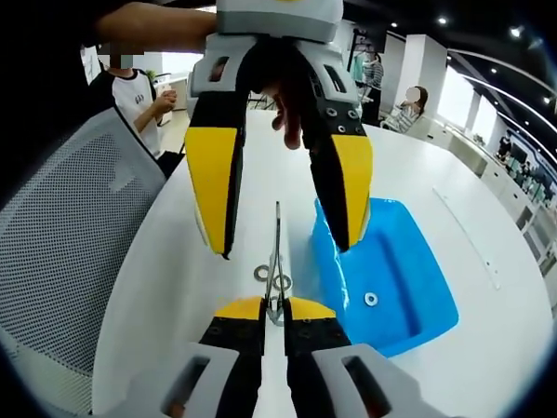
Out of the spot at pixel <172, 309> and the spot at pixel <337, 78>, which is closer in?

the spot at pixel <337, 78>

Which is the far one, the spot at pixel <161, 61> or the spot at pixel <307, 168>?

the spot at pixel <161, 61>

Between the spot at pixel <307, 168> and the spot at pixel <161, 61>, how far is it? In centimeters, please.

484.6 centimeters

